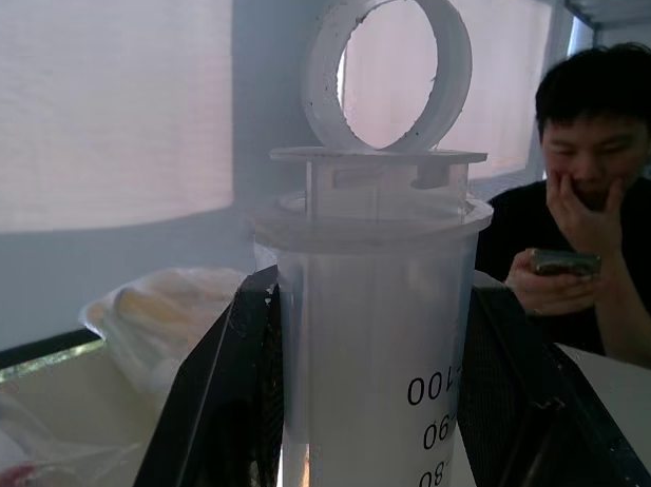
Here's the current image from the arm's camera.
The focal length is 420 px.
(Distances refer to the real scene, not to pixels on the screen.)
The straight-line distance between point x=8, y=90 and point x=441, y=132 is twenty-nine inches.
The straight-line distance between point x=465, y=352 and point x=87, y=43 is thirty inches.
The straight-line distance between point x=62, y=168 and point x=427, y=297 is thirty inches.
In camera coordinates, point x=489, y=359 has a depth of three inches.
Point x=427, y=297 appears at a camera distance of three inches.
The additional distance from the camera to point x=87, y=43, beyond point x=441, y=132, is twenty-two inches.
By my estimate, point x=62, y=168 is twenty-six inches from the camera.
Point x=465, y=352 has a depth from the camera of three inches.
